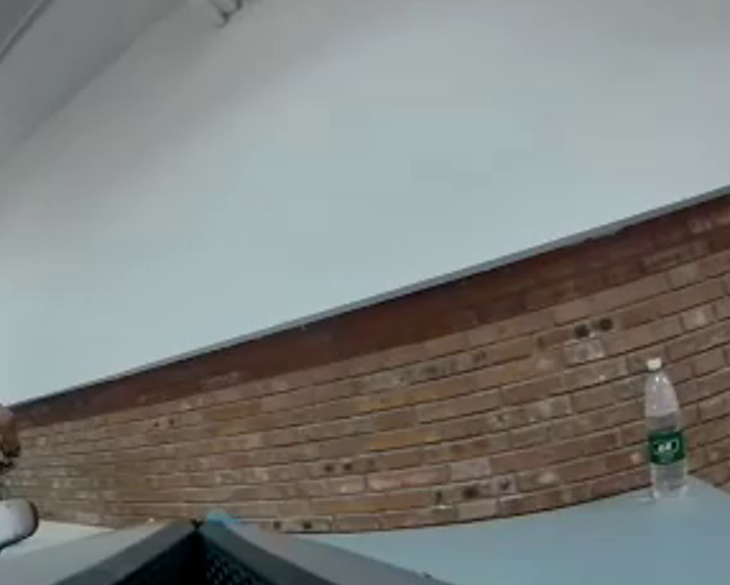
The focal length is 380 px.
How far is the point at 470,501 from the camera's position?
100.6 cm

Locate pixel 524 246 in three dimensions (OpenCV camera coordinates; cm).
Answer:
(38.5, -11.2, 99.0)

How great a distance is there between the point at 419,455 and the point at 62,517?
1688 millimetres

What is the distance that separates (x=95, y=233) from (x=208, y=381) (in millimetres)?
824

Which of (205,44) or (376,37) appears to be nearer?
(376,37)

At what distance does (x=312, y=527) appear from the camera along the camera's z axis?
3.495 feet

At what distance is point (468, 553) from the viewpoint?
2.684 feet

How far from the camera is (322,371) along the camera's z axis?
1163mm

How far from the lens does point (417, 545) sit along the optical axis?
90.6 centimetres

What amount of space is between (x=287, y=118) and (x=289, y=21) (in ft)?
1.42

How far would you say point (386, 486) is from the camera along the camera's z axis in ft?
3.47

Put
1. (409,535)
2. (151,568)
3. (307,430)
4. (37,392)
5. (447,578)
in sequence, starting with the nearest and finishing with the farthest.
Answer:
(151,568), (447,578), (409,535), (307,430), (37,392)

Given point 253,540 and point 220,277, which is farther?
point 220,277

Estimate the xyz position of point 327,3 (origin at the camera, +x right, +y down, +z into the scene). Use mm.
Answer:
(-54, -1014, 1268)

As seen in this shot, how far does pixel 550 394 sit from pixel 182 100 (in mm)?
1568

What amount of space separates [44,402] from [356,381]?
1.59 m

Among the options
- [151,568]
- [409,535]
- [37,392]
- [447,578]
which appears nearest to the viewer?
[151,568]

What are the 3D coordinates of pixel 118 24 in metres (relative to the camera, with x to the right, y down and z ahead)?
(-1.009, -1.324, 1.411)

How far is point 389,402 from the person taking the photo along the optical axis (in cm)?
110.6

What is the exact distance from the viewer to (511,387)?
1.05m

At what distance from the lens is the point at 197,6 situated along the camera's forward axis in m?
1.28

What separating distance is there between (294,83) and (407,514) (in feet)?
4.46

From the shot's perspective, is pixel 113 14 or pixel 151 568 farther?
pixel 113 14
